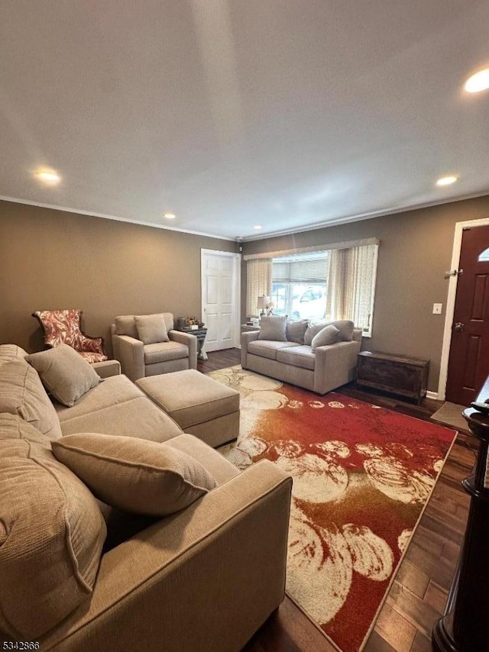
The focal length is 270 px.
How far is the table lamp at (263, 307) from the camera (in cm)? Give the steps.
Endpoints: (263, 295), (263, 315)
Real span: about 38.4 cm
Span in the image = 315 - 295 = 20 px
Distance = focal length * real span / span in the image = 270 * 38.4 / 20 = 518.4 cm
